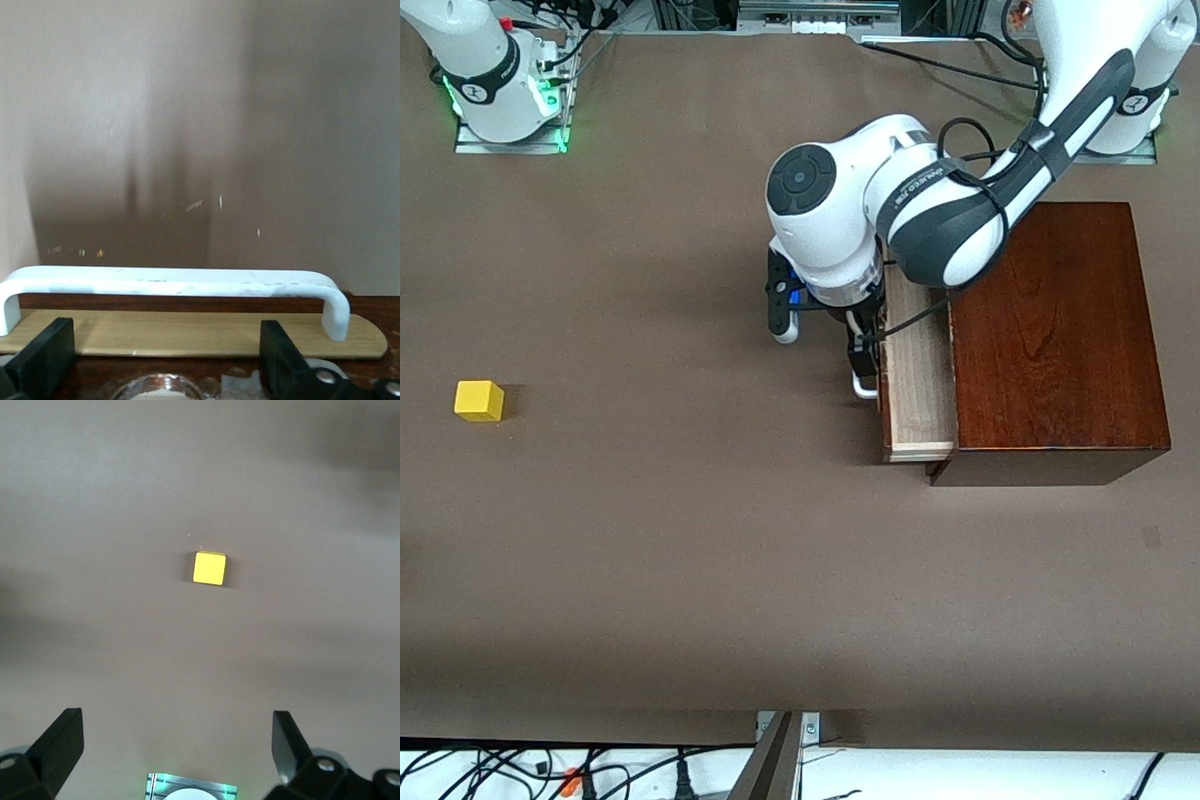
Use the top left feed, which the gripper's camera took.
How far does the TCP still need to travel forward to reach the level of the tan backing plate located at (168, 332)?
about 1.2 cm
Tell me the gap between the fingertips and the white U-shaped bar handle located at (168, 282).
about 2.5 cm
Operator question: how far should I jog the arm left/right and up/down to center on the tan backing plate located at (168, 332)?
right 0.0 cm and down 0.9 cm
